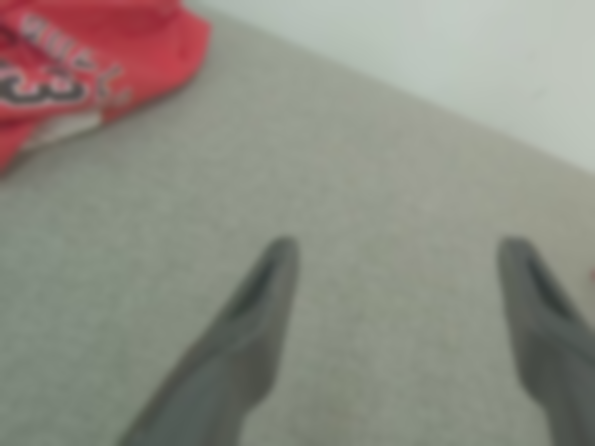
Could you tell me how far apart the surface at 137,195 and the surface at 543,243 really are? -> about 22.2 cm
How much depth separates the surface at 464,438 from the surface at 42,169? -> about 4.3 cm
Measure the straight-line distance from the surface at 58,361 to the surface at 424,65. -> about 51.3 cm
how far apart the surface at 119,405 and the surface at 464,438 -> about 12.0 cm
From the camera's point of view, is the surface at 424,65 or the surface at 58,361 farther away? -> the surface at 424,65
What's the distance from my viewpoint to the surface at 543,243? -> about 28.4 cm
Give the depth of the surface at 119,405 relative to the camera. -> about 17.1 cm
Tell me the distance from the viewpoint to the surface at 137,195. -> about 23.0 cm
